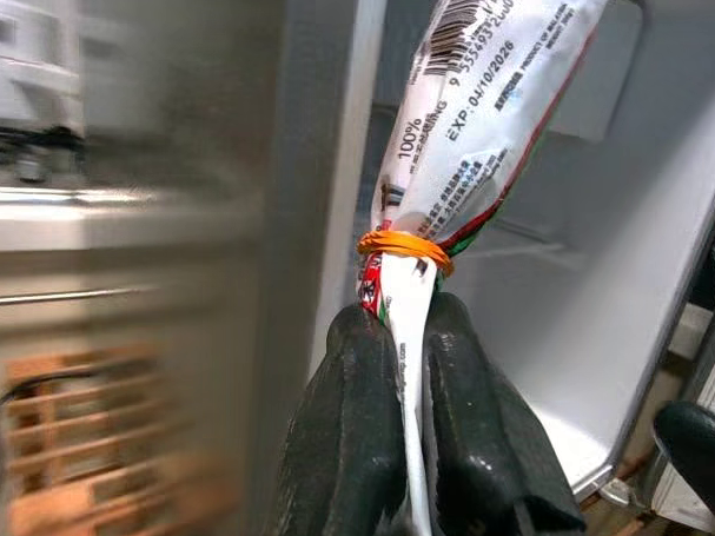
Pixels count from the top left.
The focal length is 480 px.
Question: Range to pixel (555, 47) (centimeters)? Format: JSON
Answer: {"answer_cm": 8.6}

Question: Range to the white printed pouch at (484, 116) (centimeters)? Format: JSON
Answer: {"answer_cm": 8.6}

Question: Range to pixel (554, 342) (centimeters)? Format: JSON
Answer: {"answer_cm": 48.7}

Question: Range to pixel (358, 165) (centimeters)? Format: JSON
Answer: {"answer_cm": 16.0}

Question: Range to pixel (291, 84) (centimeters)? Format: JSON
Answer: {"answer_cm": 13.6}

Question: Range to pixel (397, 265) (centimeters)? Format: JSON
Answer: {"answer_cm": 8.4}

